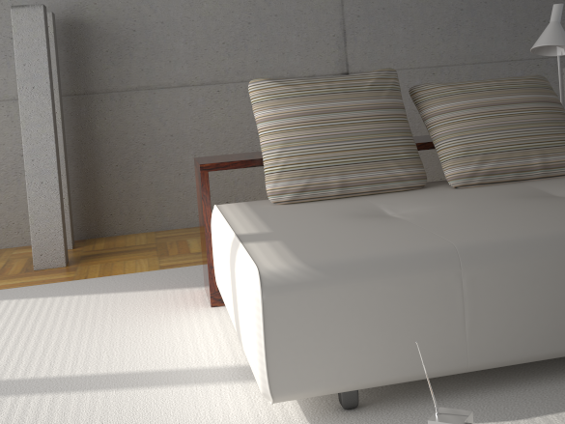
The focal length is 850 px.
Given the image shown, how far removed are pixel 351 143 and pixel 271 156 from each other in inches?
15.1

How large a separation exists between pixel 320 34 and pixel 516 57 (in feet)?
5.55

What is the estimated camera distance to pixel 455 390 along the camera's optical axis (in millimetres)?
3025

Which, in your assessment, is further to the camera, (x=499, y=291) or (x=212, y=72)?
(x=212, y=72)

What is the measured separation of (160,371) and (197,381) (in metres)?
0.22

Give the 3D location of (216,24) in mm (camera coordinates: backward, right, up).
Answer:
(-6510, -511, 1444)

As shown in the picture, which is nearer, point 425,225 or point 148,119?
point 425,225

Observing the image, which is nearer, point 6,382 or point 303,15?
point 6,382

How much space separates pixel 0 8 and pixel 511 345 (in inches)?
188

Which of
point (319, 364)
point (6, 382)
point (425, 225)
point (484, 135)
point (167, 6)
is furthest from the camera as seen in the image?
point (167, 6)

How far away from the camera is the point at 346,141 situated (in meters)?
4.08

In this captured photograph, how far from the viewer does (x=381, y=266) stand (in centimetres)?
282

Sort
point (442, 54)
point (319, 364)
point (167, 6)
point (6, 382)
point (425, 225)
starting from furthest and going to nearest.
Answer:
point (442, 54) → point (167, 6) → point (6, 382) → point (425, 225) → point (319, 364)

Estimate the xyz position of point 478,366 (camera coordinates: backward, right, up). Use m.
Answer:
(-2.92, 0.66, -0.51)

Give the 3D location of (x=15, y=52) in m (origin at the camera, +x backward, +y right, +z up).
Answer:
(-5.40, -1.69, 1.01)

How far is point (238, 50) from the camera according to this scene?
657 cm

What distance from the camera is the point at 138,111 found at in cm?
651

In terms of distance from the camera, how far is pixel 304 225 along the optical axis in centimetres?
346

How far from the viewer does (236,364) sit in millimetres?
3502

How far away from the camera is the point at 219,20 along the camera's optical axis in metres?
6.51

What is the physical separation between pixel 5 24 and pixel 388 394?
4.48 meters

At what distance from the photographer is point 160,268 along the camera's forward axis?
534 centimetres

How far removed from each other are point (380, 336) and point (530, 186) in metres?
1.50
